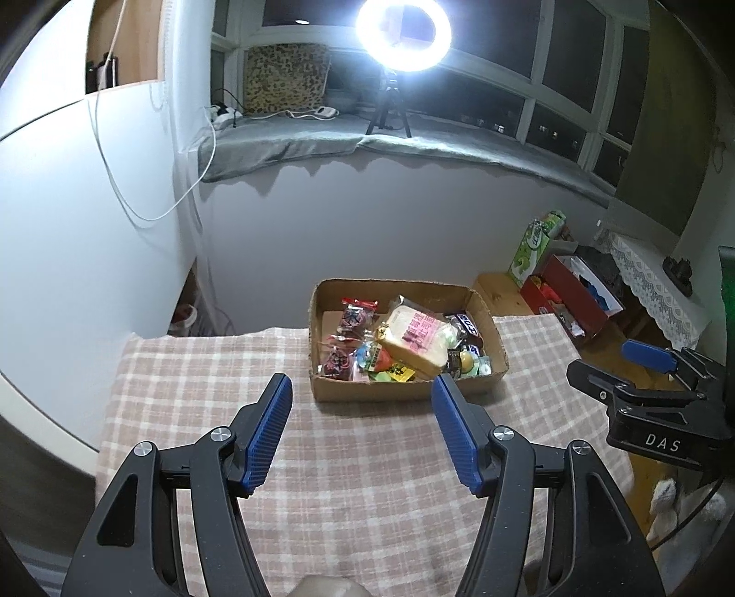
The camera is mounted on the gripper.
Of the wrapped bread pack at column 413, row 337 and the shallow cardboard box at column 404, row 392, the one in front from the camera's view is the shallow cardboard box.
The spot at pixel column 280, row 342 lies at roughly 15.9 inches from the camera.
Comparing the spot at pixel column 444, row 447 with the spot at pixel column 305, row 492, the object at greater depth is the spot at pixel column 444, row 447.
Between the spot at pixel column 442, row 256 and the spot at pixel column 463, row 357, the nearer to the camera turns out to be the spot at pixel column 463, row 357.
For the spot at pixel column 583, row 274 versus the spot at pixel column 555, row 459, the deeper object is the spot at pixel column 583, row 274.
